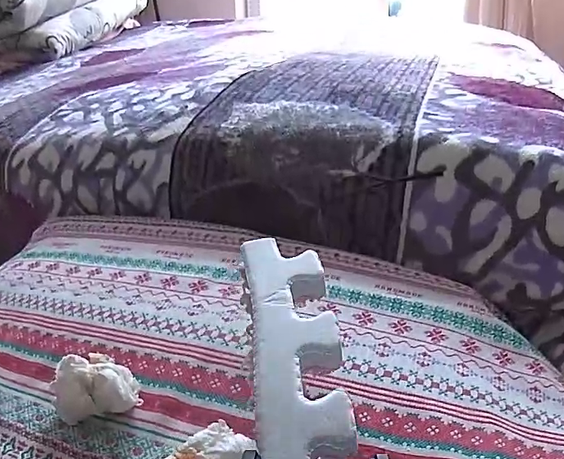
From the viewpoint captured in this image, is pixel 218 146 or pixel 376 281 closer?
pixel 376 281

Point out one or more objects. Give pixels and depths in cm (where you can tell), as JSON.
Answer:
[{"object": "purple blanket", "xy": [287, 139], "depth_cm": 52.9}, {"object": "long white notched foam strip", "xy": [303, 401]}, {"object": "clean tissue", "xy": [94, 387], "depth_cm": 29.7}]

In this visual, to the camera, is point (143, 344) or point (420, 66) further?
point (420, 66)

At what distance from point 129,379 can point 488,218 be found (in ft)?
1.148

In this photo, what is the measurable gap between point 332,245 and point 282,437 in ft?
1.329

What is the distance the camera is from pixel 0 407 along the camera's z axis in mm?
318

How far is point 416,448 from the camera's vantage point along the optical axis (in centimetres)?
27.4

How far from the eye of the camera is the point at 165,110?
627 millimetres

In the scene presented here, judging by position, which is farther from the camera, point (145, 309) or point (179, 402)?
point (145, 309)

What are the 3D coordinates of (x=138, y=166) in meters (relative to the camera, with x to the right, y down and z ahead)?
(-0.168, -0.079, 0.580)

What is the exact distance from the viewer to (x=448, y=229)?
1.551 ft

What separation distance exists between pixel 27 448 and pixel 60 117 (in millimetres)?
544

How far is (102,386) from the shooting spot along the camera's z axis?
0.296 meters

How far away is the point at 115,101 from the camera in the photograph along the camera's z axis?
0.718 metres

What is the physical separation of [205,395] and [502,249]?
0.309 m

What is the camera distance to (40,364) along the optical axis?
1.166ft

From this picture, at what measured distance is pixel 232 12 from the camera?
99.65 inches

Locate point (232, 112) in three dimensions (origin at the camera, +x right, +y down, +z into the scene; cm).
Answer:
(-6.0, -14.3, 59.8)
